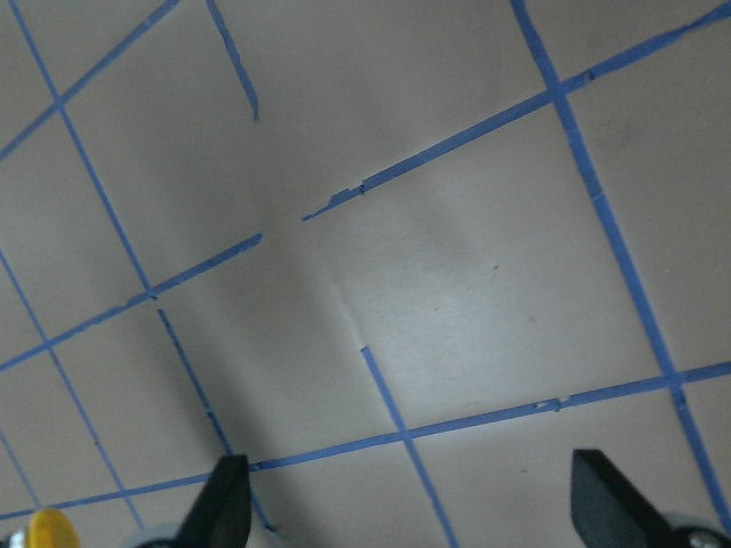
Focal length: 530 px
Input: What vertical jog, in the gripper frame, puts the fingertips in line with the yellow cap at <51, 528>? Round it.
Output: Down 10 cm.
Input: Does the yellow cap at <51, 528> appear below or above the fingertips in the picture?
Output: Below.
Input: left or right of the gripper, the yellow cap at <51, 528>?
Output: Left.
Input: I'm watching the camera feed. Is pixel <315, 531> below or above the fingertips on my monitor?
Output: Below.
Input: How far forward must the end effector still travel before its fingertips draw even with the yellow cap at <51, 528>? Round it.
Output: Approximately 13 cm.
